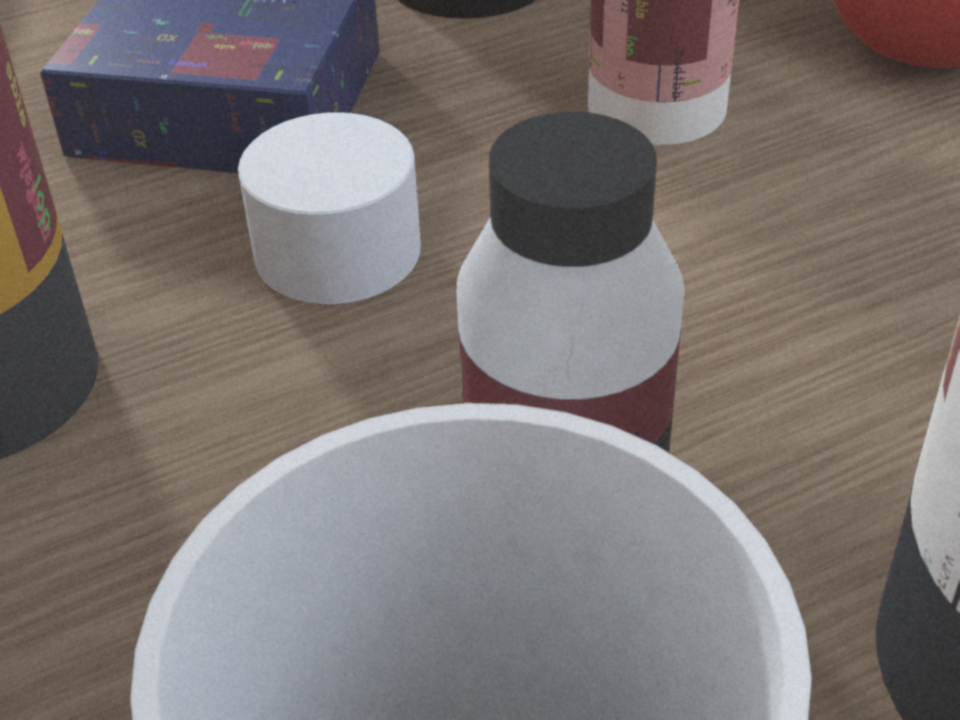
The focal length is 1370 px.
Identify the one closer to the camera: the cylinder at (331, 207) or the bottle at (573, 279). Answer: Measured from the camera, the closer of the cylinder at (331, 207) and the bottle at (573, 279) is the bottle.
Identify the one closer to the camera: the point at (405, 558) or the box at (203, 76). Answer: Measured from the camera, the closer of the point at (405, 558) and the box at (203, 76) is the point at (405, 558).
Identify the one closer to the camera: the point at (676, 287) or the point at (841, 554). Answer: Measured from the camera, the closer of the point at (676, 287) and the point at (841, 554) is the point at (676, 287).
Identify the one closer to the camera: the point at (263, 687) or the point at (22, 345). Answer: Measured from the camera, the closer of the point at (263, 687) and the point at (22, 345) is the point at (263, 687).
